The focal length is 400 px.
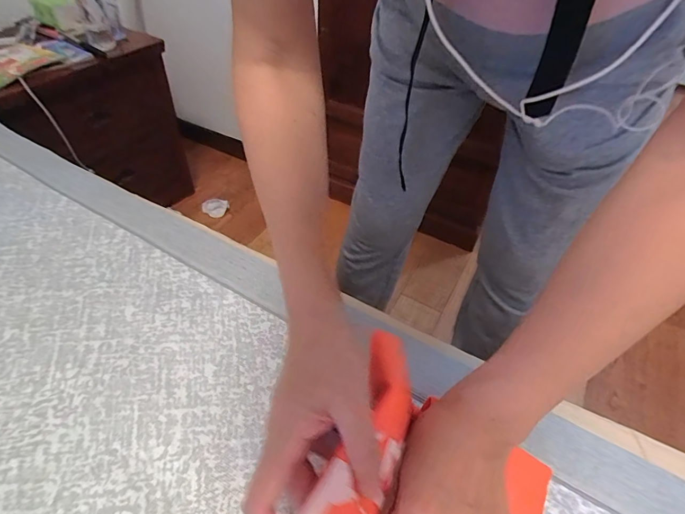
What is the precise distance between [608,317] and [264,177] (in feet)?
0.836

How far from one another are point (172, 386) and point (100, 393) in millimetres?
64

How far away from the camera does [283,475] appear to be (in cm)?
22.4

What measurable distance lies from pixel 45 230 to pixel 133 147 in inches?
31.03

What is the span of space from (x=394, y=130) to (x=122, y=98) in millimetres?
941

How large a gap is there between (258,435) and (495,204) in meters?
0.483

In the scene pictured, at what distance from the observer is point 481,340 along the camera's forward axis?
2.600 ft

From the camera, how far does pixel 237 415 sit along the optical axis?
0.363m

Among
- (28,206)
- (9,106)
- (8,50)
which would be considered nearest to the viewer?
(28,206)

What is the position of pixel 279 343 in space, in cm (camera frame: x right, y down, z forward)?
(-6.6, 9.1, 41.5)

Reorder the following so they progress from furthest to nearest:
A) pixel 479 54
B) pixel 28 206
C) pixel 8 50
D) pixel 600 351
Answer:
pixel 8 50 → pixel 28 206 → pixel 479 54 → pixel 600 351

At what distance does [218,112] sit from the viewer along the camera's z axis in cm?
138.6

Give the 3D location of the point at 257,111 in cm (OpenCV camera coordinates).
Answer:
(-6.9, -11.6, 31.4)

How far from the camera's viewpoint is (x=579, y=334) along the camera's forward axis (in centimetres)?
26.0

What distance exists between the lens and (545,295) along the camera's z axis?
0.285 metres

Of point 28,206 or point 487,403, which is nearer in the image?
point 487,403

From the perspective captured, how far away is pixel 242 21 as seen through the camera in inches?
11.78

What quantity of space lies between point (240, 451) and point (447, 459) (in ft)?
0.587

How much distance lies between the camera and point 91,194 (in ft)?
1.867

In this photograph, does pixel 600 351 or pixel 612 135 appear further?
pixel 612 135

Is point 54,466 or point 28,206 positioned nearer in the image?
point 54,466

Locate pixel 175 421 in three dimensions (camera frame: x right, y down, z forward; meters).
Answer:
(-0.152, 0.149, 0.354)

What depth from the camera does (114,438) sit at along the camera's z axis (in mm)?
339
